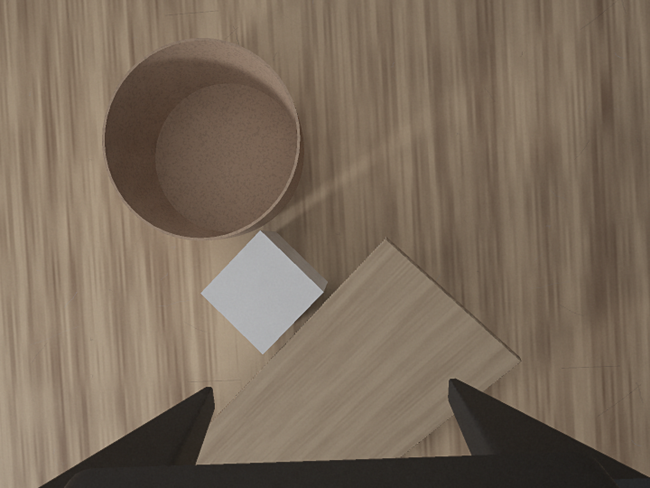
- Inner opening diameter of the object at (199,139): 11.4 cm
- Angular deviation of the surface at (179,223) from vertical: 6°
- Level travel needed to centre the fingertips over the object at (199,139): 13.4 cm
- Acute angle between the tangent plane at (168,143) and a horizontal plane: 0°
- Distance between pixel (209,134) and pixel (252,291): 12.3 cm
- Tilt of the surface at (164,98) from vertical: 7°
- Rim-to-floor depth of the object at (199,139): 5.4 cm
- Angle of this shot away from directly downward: 3°
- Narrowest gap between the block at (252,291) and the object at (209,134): 0.4 cm
